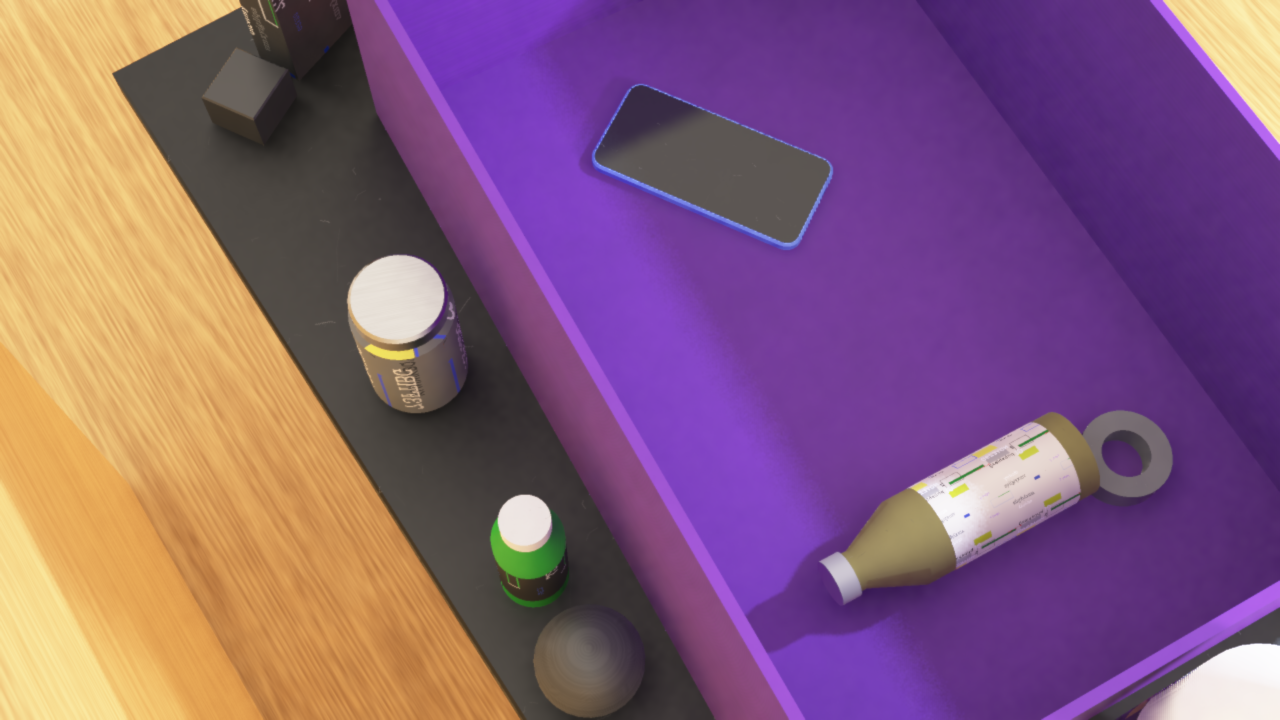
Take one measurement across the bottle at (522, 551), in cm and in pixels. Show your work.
True span ~ 4.2 cm
Opposite edges: (494, 555), (566, 546)
Apparent span = sqrt((566 - 494)**2 + (555 - 546)**2) = 73 px
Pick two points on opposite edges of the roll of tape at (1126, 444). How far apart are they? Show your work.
True span ~ 6.2 cm
Opposite edges: (1121, 411), (1136, 504)
Apparent span = sqrt((1136 - 1121)**2 + (504 - 411)**2) = 94 px
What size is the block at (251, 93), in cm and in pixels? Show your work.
True span ~ 5.5 cm
Opposite edges: (228, 128), (271, 63)
Apparent span = sqrt((271 - 228)**2 + (128 - 63)**2) = 78 px
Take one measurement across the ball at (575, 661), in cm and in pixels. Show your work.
True span ~ 6.4 cm
Opposite edges: (534, 661), (644, 661)
Apparent span = 644 - 534 = 110 px
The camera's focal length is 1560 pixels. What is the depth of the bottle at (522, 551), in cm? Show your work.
Depth = focal length * true span / apparent span = 1560 * 4.2 / 73 = 89.8 cm
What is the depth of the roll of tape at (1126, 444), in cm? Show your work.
Depth = focal length * true span / apparent span = 1560 * 6.2 / 94 = 102.9 cm
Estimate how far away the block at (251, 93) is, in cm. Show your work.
Depth = focal length * true span / apparent span = 1560 * 5.5 / 78 = 110.0 cm
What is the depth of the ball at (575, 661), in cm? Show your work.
Depth = focal length * true span / apparent span = 1560 * 6.4 / 110 = 90.8 cm
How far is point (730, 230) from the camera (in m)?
1.08
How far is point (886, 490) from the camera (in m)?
1.01
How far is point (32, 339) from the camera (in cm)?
175.1
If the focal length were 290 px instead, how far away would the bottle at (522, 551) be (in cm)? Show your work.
Depth = focal length * true span / apparent span = 290 * 4.2 / 73 = 16.7 cm
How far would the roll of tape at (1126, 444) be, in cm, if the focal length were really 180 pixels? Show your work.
Depth = focal length * true span / apparent span = 180 * 6.2 / 94 = 11.9 cm
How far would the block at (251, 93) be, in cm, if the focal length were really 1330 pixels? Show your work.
Depth = focal length * true span / apparent span = 1330 * 5.5 / 78 = 93.8 cm
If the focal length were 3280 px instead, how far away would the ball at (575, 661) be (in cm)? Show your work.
Depth = focal length * true span / apparent span = 3280 * 6.4 / 110 = 190.8 cm
